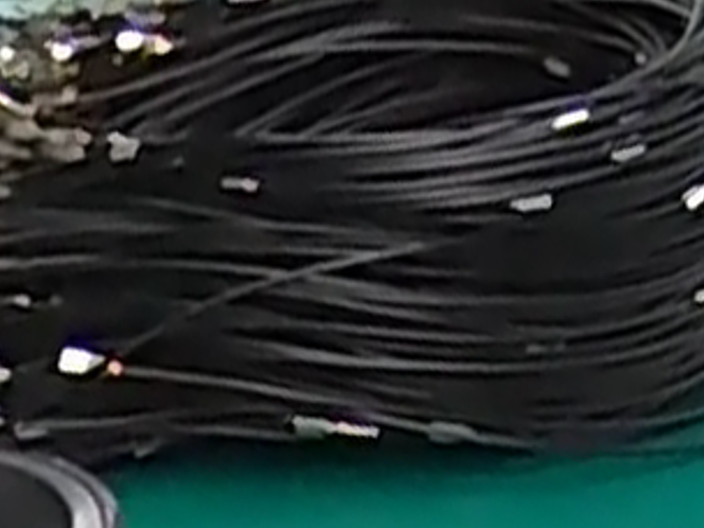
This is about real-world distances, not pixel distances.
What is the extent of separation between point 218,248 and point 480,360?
4.73 inches

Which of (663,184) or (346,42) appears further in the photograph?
(346,42)

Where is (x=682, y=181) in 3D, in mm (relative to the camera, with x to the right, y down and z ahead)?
(141, -36, 747)

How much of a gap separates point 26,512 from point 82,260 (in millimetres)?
347

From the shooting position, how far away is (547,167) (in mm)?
733

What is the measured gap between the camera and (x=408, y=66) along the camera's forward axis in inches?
37.68

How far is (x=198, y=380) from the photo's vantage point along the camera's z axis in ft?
2.46

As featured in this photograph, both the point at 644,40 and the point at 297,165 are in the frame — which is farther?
the point at 644,40

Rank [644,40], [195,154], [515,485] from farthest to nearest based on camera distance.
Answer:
1. [644,40]
2. [195,154]
3. [515,485]

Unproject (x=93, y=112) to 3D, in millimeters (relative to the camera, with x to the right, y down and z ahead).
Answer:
(-140, -83, 992)

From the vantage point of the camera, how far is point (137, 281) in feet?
2.51

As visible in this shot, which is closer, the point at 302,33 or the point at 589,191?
the point at 589,191

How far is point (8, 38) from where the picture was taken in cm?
139.8

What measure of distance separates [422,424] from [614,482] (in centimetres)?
8.3

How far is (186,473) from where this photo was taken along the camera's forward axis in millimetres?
741

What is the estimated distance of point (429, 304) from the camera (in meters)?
0.73

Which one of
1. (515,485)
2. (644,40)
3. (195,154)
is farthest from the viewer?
(644,40)

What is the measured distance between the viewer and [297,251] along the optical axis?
2.440ft

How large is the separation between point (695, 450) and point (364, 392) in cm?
14.3

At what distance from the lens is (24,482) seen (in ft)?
1.46

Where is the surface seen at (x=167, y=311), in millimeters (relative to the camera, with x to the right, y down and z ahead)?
(-78, 20, 761)

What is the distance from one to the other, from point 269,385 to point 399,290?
68 mm

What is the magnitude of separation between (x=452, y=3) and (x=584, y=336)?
0.869ft
